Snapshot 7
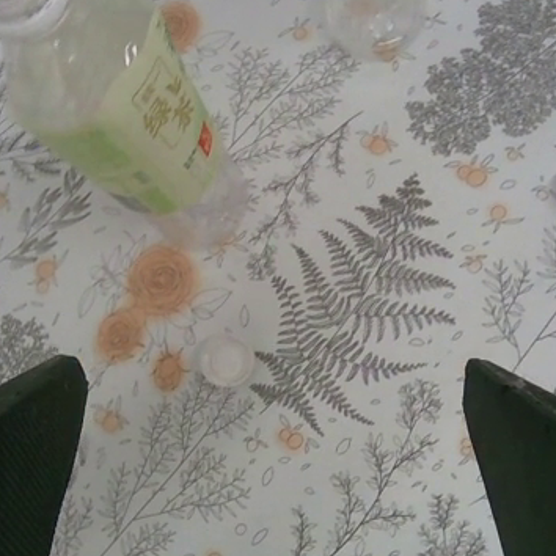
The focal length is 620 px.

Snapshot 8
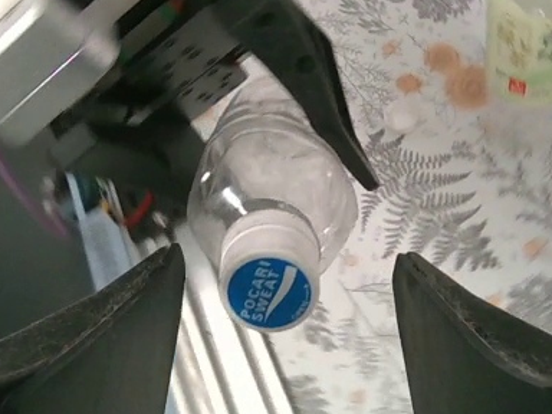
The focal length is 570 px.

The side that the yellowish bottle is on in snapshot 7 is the left.
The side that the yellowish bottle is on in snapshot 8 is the right.
